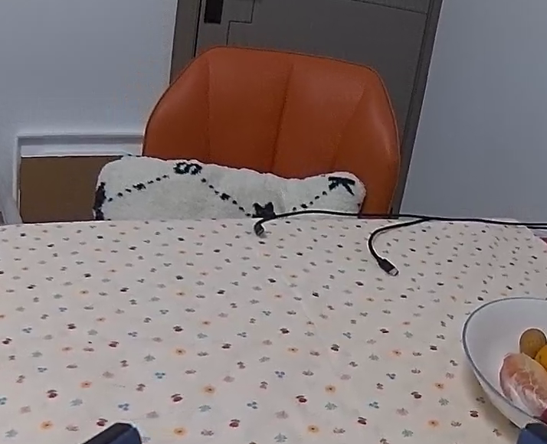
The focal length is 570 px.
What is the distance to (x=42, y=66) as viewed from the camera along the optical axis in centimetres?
166.0

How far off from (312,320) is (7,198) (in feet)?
4.78

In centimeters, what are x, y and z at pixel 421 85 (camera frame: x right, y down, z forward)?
(52.7, -50.7, 199.3)

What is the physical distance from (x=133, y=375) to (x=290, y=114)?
789 mm

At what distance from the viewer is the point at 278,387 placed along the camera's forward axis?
0.40m

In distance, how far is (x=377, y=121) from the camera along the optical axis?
1032 millimetres

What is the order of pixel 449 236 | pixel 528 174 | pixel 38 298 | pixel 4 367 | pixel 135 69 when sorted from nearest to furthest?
1. pixel 4 367
2. pixel 38 298
3. pixel 449 236
4. pixel 528 174
5. pixel 135 69

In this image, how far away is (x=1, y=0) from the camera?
1.54 metres

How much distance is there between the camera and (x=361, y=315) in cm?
51.3

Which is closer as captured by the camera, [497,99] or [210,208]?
[210,208]

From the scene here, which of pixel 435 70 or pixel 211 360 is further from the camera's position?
pixel 435 70

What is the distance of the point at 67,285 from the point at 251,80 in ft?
2.28

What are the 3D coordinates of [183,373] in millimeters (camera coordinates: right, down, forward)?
(-68, 110, 406)

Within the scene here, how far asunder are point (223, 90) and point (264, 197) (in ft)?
0.80

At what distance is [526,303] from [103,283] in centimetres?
39.4

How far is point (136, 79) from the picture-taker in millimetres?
1765

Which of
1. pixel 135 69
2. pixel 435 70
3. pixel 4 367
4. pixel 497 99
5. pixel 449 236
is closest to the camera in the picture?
pixel 4 367

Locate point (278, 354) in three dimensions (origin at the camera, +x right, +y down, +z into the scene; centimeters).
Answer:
(0.3, 10.4, 44.2)

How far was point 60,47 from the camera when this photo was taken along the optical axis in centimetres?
165.8

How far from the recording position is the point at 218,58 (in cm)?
110.5

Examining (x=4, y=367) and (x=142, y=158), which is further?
(x=142, y=158)

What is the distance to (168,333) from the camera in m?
0.46

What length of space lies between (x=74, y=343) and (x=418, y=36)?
180.7 centimetres
